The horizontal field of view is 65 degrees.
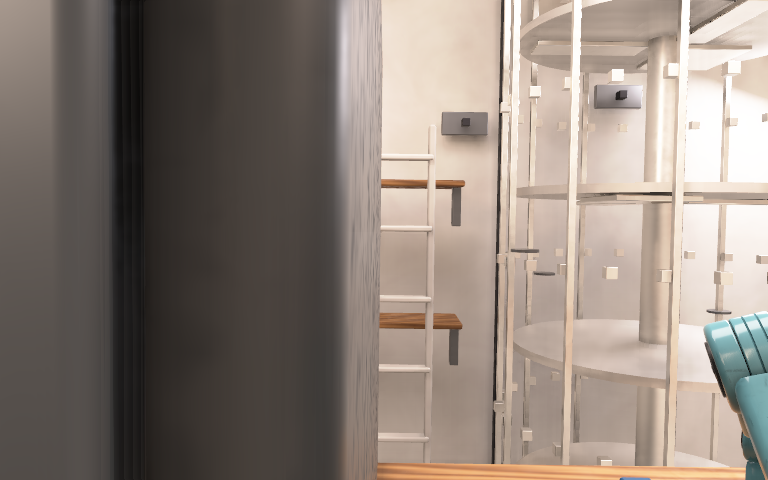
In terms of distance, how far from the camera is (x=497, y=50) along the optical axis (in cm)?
321.3

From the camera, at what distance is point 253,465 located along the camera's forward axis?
0.160 m

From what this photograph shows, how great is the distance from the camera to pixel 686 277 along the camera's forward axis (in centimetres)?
326.4

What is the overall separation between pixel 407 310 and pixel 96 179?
10.415ft

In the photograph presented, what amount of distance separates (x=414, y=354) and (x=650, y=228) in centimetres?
147.1

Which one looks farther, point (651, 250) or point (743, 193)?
point (651, 250)

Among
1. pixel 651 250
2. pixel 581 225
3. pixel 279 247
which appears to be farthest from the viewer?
pixel 581 225

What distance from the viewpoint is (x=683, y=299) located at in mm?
3269

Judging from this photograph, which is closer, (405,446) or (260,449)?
(260,449)

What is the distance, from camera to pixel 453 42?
3.212 meters

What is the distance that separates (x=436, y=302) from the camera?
3.273m

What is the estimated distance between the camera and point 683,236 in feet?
10.676

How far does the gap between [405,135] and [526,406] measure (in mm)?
1511

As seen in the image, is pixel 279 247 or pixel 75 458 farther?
pixel 279 247

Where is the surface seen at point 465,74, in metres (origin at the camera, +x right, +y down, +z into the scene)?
(0.437, -0.887, 3.219)

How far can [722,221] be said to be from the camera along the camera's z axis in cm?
269.5

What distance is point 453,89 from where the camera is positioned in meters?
3.223

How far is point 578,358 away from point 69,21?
213.5cm

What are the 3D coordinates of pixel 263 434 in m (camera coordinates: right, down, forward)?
(-0.032, 0.052, 0.160)

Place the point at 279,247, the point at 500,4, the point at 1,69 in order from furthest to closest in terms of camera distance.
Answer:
the point at 500,4 > the point at 279,247 > the point at 1,69

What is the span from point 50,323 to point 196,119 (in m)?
0.060

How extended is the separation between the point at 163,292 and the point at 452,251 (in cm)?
313.4

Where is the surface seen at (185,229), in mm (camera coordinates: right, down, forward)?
(-51, -3, 156)
